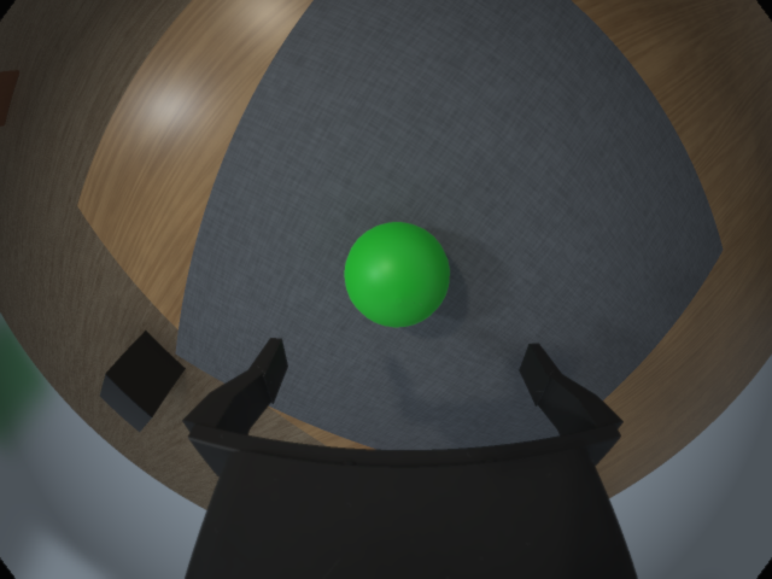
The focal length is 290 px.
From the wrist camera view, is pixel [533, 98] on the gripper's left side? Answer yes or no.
No

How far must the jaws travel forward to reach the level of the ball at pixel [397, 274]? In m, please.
Roughly 0.030 meters

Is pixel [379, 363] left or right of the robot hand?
Left

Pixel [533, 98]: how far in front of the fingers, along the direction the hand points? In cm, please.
Roughly 8.3 centimeters

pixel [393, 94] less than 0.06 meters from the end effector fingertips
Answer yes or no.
No

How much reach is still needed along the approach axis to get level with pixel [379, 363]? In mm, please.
Roughly 84 millimeters

